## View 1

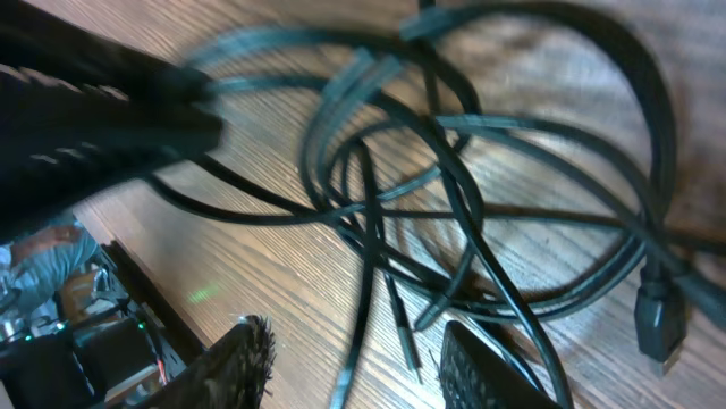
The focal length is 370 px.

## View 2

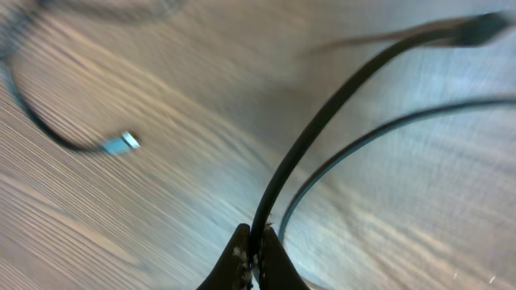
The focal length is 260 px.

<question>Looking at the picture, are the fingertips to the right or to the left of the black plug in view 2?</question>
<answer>Left</answer>
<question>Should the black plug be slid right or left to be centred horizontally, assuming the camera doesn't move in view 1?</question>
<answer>Left</answer>
